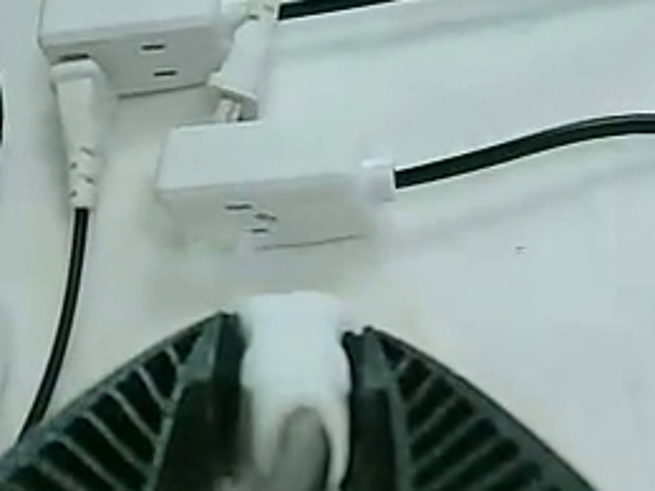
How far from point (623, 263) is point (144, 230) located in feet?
0.399

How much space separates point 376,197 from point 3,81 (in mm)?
136

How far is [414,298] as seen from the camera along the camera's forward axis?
0.873ft

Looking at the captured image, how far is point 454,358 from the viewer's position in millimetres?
256

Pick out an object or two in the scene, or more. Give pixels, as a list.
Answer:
- white two-prong plug [296, 381]

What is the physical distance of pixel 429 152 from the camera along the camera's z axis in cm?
28.5

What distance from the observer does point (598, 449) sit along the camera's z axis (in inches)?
9.40

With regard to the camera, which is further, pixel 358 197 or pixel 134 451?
pixel 358 197

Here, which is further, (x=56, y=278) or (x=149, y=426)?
(x=56, y=278)

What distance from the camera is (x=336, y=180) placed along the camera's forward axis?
25.6cm

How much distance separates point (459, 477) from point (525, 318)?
6.14 inches

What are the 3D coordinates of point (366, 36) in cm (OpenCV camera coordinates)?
(1.1, -5.7, 30.8)

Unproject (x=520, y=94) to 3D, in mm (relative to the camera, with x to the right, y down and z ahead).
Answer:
(49, -38, 286)

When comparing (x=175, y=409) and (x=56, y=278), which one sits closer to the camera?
(x=175, y=409)

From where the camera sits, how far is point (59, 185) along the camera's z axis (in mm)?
313

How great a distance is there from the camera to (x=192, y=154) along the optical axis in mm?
268

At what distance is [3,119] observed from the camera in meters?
0.330
